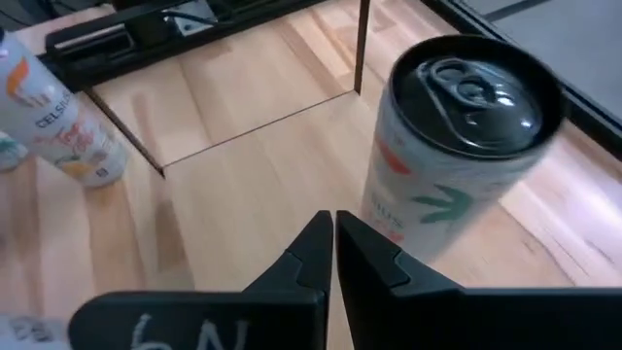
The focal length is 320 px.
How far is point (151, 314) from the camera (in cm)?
3.6
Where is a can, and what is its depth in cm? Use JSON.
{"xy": [49, 121], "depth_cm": 25.1}
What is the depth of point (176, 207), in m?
0.262
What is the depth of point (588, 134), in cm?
32.0
